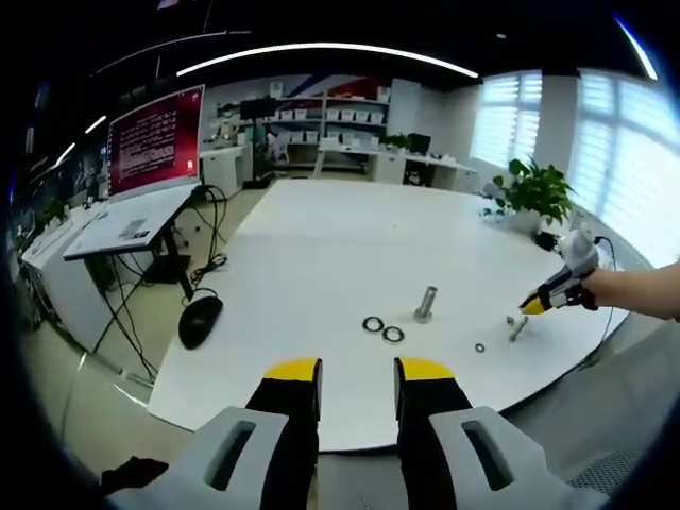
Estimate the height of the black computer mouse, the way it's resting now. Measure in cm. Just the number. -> 3.3
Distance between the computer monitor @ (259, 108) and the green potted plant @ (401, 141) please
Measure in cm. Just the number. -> 241.9
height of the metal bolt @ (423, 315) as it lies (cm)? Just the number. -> 6.5
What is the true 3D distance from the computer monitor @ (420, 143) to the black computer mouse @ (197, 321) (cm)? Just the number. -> 377.5
